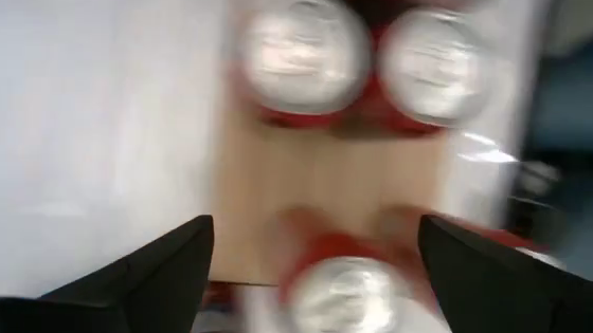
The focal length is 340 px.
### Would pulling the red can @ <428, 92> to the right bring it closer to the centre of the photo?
No.

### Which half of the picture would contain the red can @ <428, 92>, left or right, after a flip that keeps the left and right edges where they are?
Right.

